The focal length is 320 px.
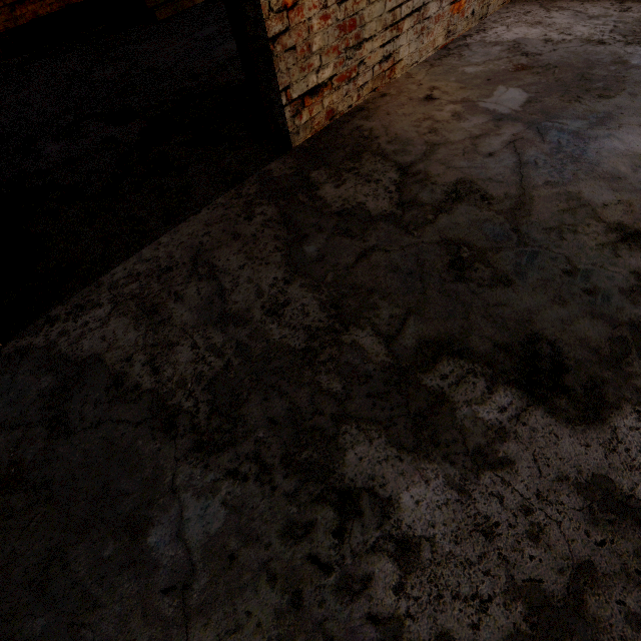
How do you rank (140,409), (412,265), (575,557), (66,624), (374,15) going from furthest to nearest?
(374,15), (412,265), (140,409), (66,624), (575,557)

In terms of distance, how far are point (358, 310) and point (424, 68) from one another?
282cm

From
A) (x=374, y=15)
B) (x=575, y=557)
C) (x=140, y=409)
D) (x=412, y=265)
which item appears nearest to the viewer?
(x=575, y=557)

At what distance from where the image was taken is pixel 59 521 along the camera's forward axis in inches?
52.7

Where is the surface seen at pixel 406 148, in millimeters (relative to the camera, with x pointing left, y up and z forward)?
(-640, 1283, 2395)

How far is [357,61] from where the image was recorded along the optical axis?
2.60 meters

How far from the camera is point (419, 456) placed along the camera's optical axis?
50.1 inches

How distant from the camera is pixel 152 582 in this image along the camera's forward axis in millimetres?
1178

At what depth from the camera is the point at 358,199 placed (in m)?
2.16

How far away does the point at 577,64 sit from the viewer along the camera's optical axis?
2.67 m

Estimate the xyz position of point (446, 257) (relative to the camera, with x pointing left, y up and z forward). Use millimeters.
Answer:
(-700, 349, 1785)

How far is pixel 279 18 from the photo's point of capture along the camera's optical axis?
6.63 ft

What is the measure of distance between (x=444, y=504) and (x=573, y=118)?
2749 mm

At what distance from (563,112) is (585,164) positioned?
0.64 m

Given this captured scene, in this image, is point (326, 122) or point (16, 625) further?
point (326, 122)

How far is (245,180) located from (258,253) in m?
0.82

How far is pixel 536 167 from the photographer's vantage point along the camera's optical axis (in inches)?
81.6

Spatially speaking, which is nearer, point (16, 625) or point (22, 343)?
point (16, 625)

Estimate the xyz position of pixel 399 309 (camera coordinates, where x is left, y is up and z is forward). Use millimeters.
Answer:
(-405, 54, 1649)

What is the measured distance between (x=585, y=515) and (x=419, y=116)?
277 centimetres

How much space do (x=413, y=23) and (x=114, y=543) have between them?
4.13 meters

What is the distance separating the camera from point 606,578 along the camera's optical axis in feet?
3.31
